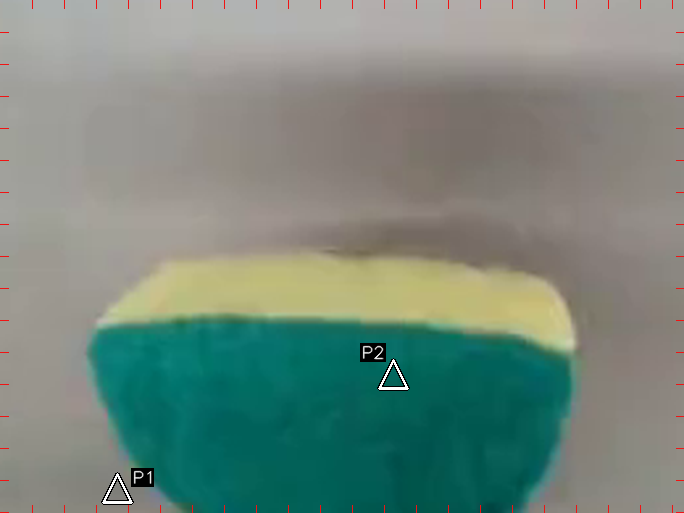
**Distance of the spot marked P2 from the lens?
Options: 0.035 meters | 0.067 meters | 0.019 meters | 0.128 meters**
0.128 meters

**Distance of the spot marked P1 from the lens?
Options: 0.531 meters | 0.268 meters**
0.268 meters

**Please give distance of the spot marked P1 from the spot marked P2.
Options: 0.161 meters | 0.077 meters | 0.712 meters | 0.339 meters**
0.161 meters

